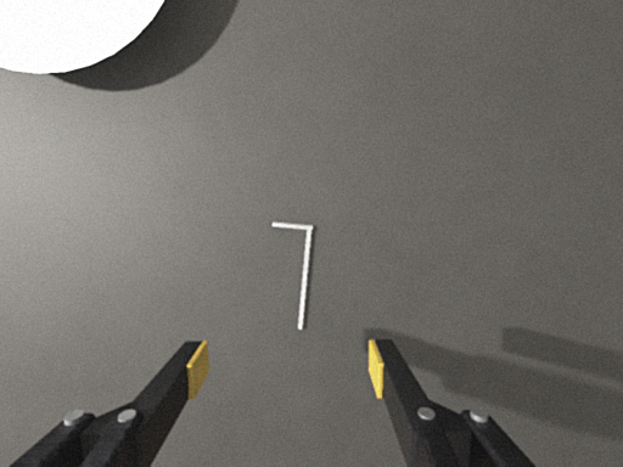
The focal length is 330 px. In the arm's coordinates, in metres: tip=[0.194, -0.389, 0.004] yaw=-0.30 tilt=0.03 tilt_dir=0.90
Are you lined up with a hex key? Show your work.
Hex key: at (306, 263)
Going straight down, the gripper lands at: (294, 301)
Error right in the picture ≈ 0.008 m
Error up in the picture ≈ 0.026 m
Picture right, in the arm's axes = (cos(yaw), sin(yaw)) = (cos(-0.30), sin(-0.30)) = (0.955, -0.296)
Picture up, in the arm's axes = (-sin(yaw), cos(yaw)) = (0.296, 0.955)
Move = error right × picture right + error up × picture up = 0.008 × (0.955, -0.296) + 0.026 × (0.296, 0.955) = (0.015, 0.022) m
New position = tip + move = (0.194, -0.389) + (0.015, 0.022) = (0.209, -0.367) m
Distance to move = √(0.015² + 0.022²) = 0.027 m
Lined up (within 0.02 m)? 0.027 ≥ 0.02, so no
